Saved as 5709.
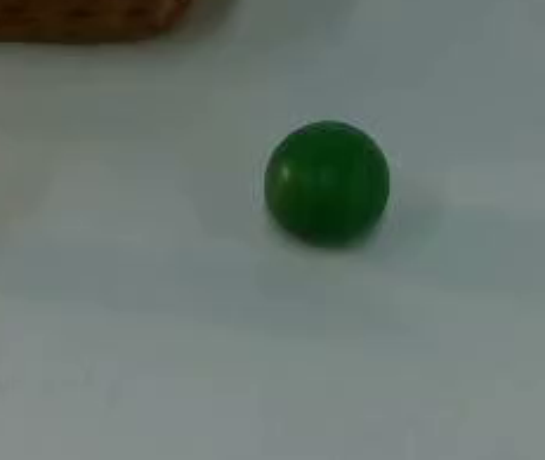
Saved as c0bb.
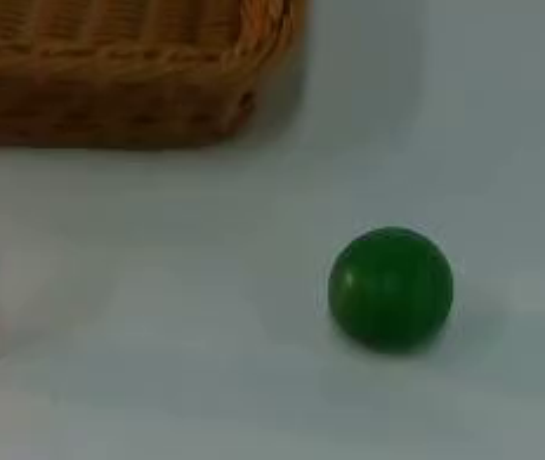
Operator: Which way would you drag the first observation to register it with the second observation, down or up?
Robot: Down
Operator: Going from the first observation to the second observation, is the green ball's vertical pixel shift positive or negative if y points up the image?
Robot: Negative
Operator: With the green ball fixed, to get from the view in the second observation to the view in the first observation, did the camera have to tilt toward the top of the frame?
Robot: No
